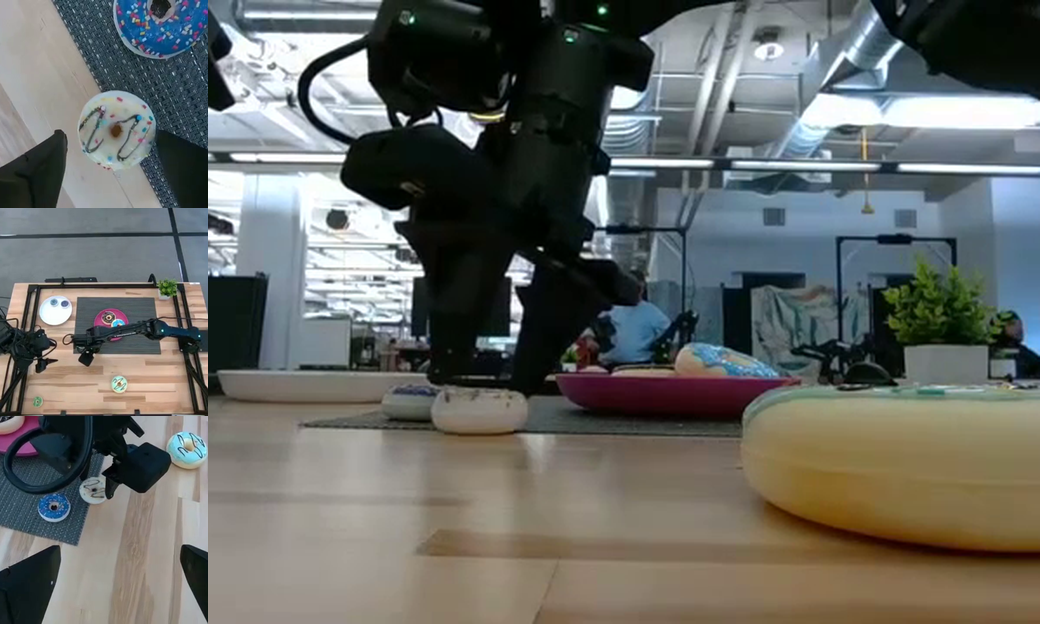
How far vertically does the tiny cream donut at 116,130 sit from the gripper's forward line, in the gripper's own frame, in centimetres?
0.3 up
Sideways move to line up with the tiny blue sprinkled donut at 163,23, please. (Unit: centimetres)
2.4 to the right
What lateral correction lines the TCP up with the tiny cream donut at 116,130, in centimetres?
0.2 to the right
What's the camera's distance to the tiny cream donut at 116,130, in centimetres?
11.2
